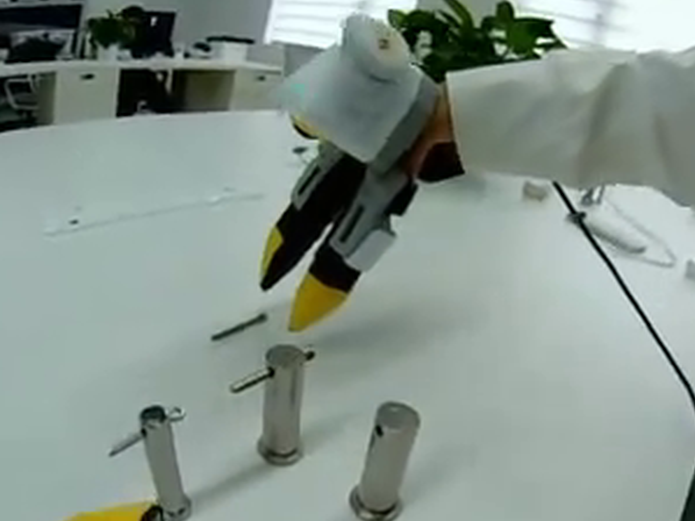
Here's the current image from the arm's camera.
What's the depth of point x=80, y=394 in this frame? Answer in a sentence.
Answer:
The depth is 10.5 inches.
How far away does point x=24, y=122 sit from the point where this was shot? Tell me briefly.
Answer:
Maybe 133.3 inches.
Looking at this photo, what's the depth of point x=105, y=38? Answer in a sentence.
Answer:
It's roughly 108.7 inches from the lens.
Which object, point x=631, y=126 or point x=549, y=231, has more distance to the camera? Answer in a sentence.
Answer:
It's point x=549, y=231.
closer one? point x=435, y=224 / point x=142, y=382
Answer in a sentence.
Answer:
I'd say point x=142, y=382.
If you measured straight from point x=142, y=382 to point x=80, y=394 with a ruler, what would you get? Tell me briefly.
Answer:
Around 1.7 inches, point to point.
